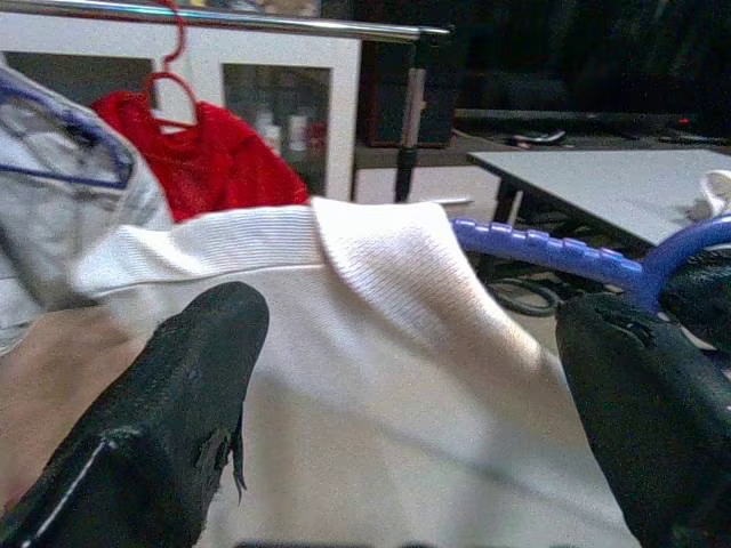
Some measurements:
Query: What's the range from the camera to point (466, 331)?
Result: Roughly 112 mm.
Query: Does point (78, 111) or point (329, 273) sit farther from the camera?
Result: Point (78, 111).
Query: From point (209, 432), how far is point (246, 276)?
Result: Roughly 61 mm.
Query: Tell me the distance between point (329, 273) and point (517, 236).
Result: Roughly 47 mm.
Query: Is point (209, 432) more in the foreground than point (517, 236)?
Result: Yep.
